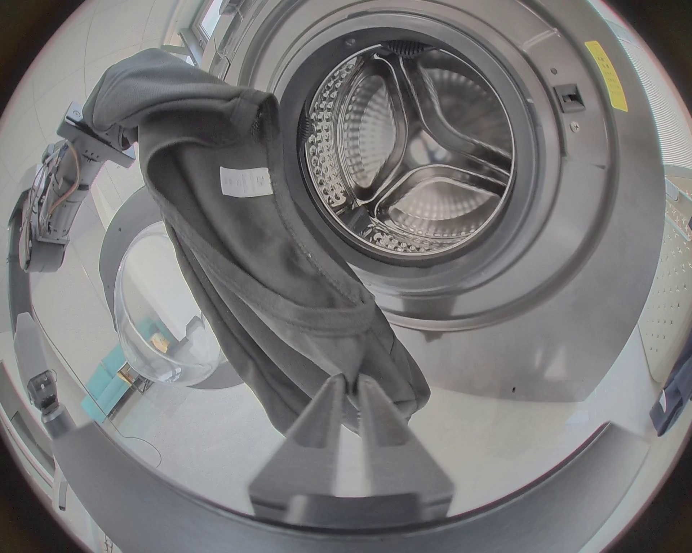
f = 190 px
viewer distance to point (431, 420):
31.7 cm
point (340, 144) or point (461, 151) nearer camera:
point (461, 151)
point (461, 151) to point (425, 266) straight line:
27.7 cm
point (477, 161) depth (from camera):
30.3 cm
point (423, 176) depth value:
39.0 cm
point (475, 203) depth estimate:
35.9 cm
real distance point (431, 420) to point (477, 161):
55.8 cm
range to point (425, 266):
26.6 cm
